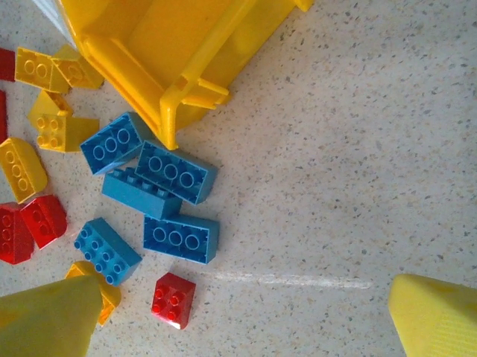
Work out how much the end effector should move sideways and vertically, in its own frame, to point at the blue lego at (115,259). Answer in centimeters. 12.1 centimeters left and 11.8 centimeters down
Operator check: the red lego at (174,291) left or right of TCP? Left
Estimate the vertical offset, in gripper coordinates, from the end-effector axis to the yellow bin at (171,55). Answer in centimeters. 5.9 centimeters up
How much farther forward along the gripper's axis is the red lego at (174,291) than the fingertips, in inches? About 4.8 inches
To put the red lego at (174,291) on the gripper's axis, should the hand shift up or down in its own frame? Down
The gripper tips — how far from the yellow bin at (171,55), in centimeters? About 21.8 centimeters
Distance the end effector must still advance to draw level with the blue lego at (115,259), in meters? About 0.147 meters
